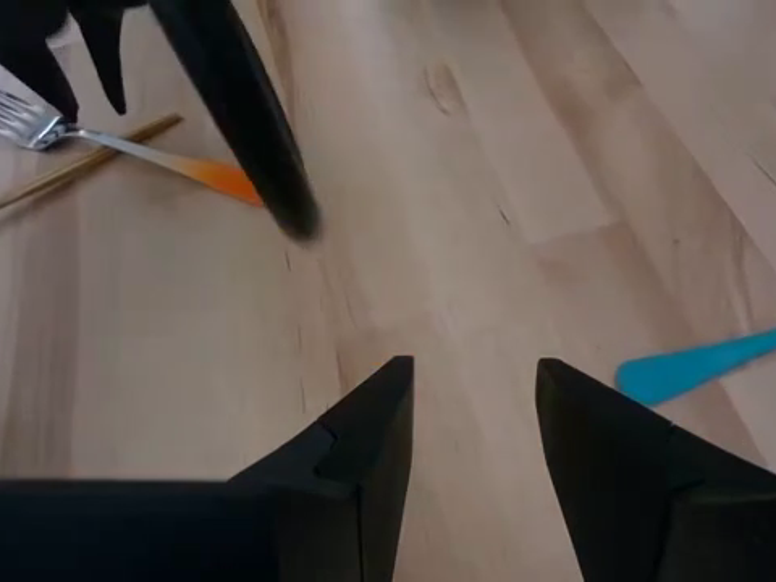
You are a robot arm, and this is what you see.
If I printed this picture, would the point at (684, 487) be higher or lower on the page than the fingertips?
Lower.

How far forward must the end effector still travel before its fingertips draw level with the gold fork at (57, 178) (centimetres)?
About 17.9 cm.

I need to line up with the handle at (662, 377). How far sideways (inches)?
Right: 3.0 in.

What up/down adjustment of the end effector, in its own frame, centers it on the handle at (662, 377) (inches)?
Down: 1.6 in.

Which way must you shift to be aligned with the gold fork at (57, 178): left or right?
Left.

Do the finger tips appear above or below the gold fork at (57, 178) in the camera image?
Below.

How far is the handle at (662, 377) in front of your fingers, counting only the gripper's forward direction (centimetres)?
About 8.1 cm.

